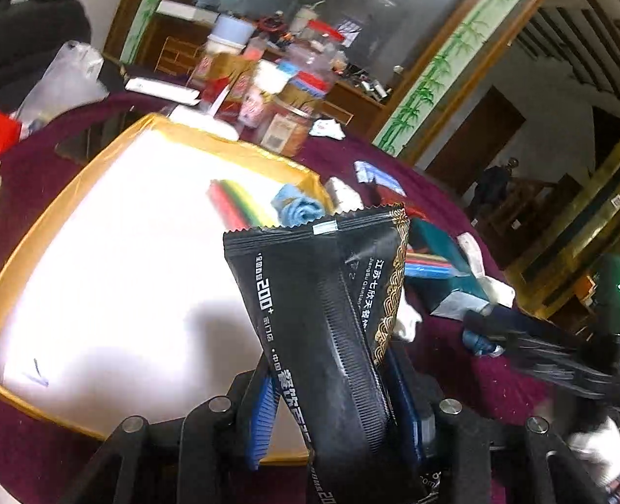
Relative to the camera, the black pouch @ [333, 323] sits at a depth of 8.7 centimeters.
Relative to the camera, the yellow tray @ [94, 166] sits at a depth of 19.1 centimeters.
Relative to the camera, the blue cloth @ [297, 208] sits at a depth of 30.7 centimeters.
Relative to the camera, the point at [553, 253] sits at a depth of 172.9 centimeters.
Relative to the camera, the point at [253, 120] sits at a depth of 48.1 centimeters.
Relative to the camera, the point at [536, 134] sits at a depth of 364.8 centimeters.
